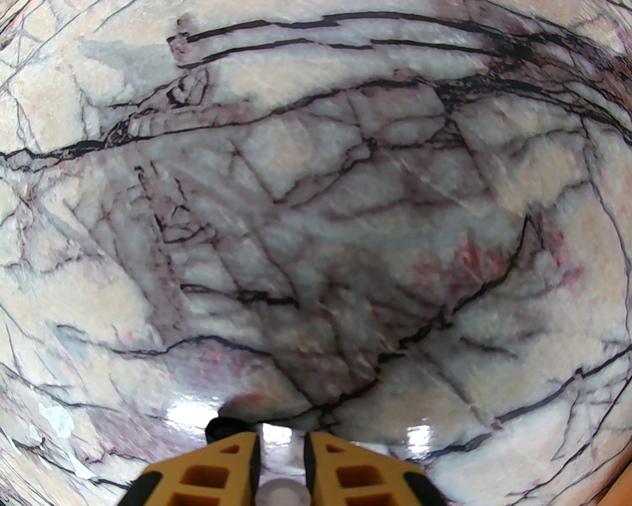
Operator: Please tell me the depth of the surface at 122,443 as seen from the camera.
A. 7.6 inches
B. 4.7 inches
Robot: B
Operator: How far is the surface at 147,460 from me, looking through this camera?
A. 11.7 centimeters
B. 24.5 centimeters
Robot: A
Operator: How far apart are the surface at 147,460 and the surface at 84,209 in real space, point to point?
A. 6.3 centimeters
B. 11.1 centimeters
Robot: B
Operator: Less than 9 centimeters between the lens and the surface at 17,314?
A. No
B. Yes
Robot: A
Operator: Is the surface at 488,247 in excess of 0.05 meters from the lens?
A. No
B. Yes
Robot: B
